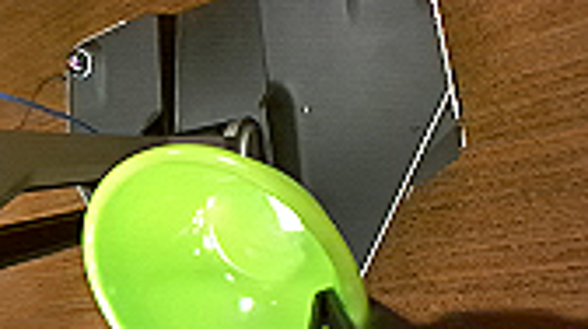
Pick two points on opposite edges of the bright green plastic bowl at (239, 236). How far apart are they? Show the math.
Actual size ≈ 11.2 cm
Edges: (85, 236), (337, 236)
Size in the image = 337 − 85 = 252 px
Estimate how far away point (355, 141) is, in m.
0.405
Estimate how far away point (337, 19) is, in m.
0.421
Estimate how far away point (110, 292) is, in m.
0.142
